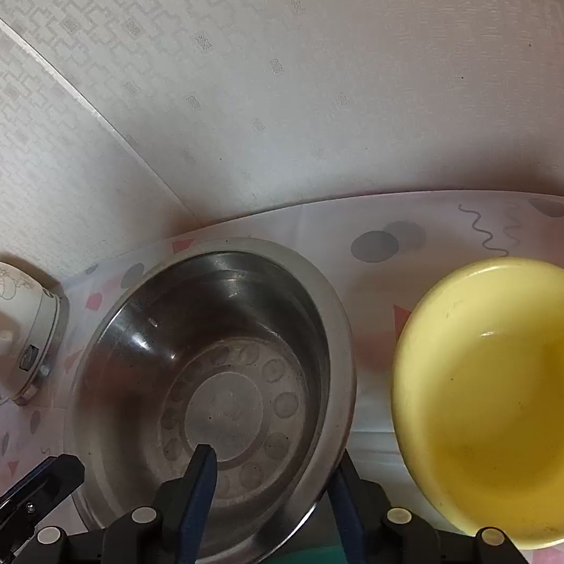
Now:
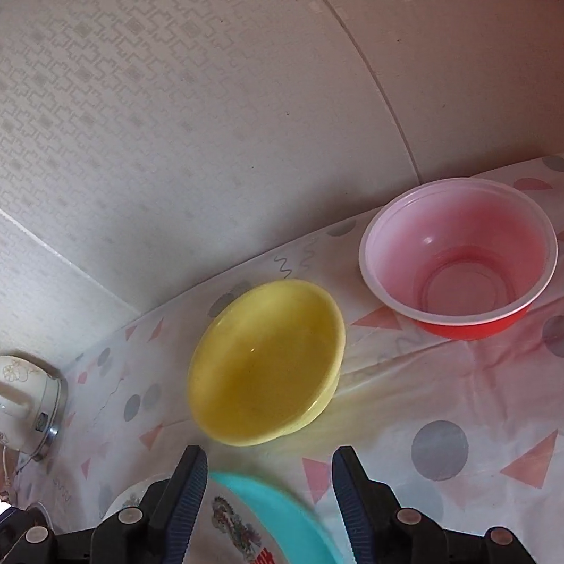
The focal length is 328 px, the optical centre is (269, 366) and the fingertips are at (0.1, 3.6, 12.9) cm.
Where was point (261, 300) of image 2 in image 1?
[511, 281]
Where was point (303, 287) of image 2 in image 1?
out of view
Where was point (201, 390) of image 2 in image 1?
[412, 386]
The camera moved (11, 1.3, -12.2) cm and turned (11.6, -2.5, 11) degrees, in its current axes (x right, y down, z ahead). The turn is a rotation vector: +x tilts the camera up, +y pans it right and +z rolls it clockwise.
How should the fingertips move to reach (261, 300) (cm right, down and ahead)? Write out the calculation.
Match in image 1: (511, 281)
Lens distortion: too large to triangulate
Depth ~ 23.1 cm
Right of the camera = (x - centre x) * depth / focal length = (261 - 269) * 23.1 / 328 = -0.6 cm
Down from the camera = (y - centre y) * depth / focal length = (300 - 366) * 23.1 / 328 = -4.6 cm
Offset = (right, down, depth) - fingertips = (-0.6, -4.6, 23.1) - (0.1, 3.6, 12.9) = (-0.7, -8.2, 10.2) cm
If I closed now, would that point be between the fingertips? no
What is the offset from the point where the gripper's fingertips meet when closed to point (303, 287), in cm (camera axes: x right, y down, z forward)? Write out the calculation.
Match in image 1: out of view, so can't triangulate
Depth ~ 20.7 cm
Right of the camera = (x - centre x) * depth / focal length = (303 - 269) * 20.7 / 328 = 2.1 cm
Down from the camera = (y - centre y) * depth / focal length = (287 - 366) * 20.7 / 328 = -5.0 cm
Offset = (right, down, depth) - fingertips = (2.1, -5.0, 20.7) - (0.1, 3.6, 12.9) = (2.0, -8.6, 7.8) cm
If I closed now, would that point be between the fingertips? no
